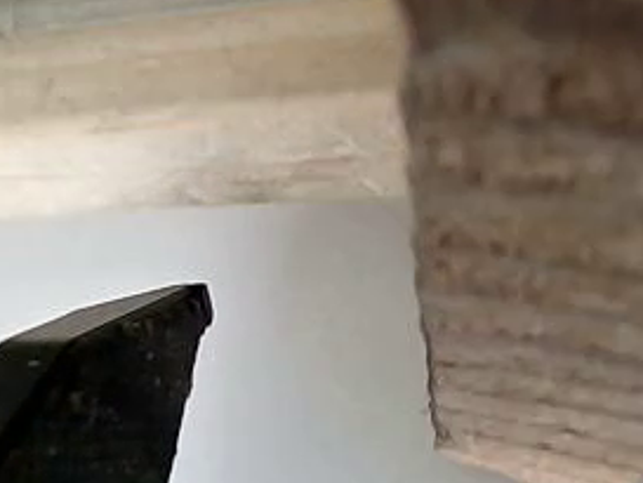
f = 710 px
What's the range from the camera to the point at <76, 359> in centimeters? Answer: 7.1 cm
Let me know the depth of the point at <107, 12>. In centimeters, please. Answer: 12.3 cm
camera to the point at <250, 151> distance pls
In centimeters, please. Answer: 10.8 cm
